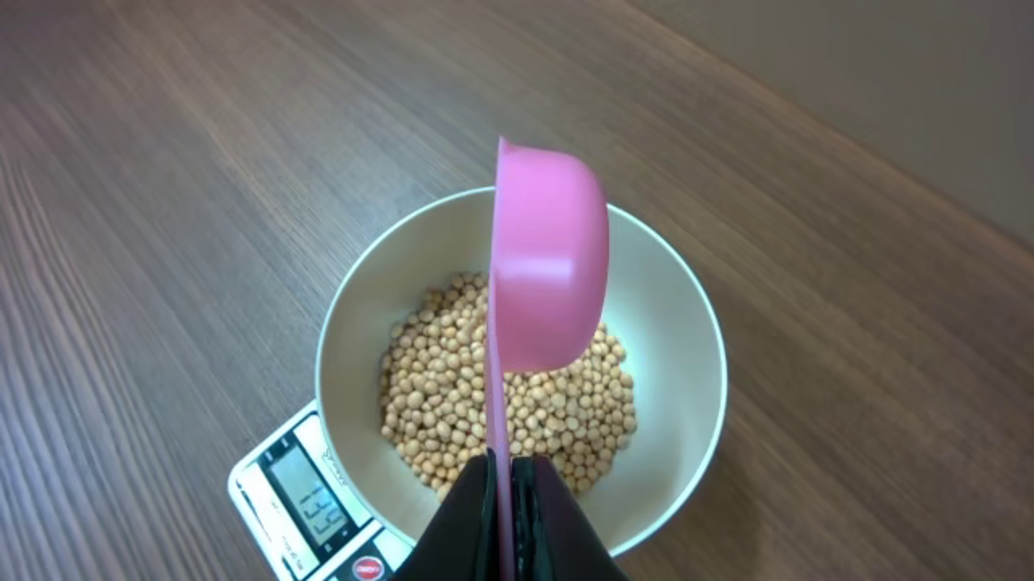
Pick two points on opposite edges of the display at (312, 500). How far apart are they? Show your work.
Real size ≈ 4.9 cm
Edges: (284, 455), (333, 533)
Size in pixels = √((333 − 284)² + (533 − 455)²) = 92 px
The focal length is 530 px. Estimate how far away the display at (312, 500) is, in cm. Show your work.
Depth = focal length × real size / size in pixels = 530 × 4.9 / 92 = 28.2 cm
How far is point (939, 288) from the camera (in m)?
0.340
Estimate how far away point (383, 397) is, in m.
0.257
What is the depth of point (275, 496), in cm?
26.9
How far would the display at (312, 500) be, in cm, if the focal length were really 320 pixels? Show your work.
Depth = focal length × real size / size in pixels = 320 × 4.9 / 92 = 17.0 cm
